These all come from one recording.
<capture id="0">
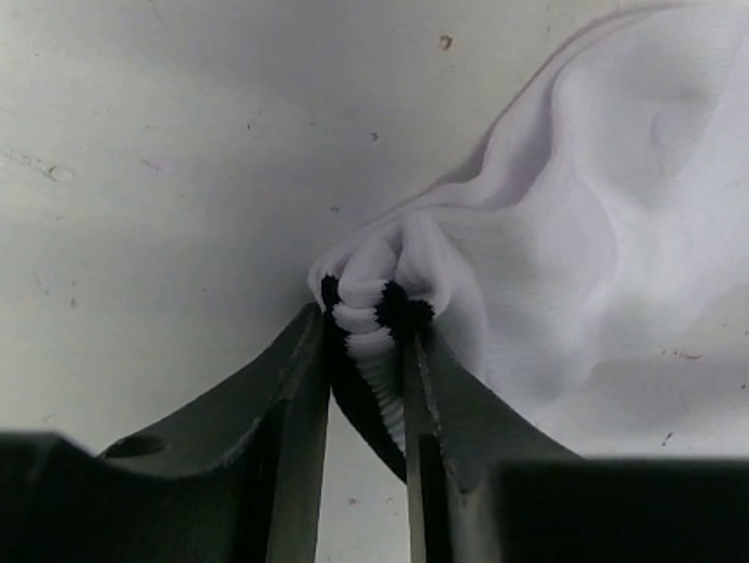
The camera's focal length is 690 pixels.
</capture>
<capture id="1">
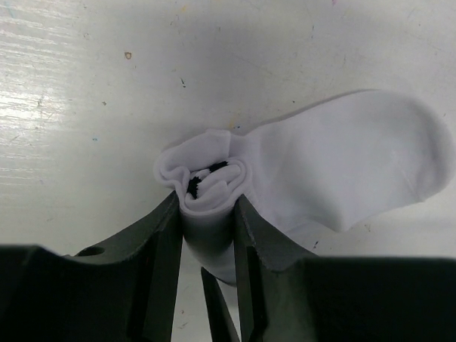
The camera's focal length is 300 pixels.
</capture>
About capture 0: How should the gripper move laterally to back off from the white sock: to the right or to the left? left
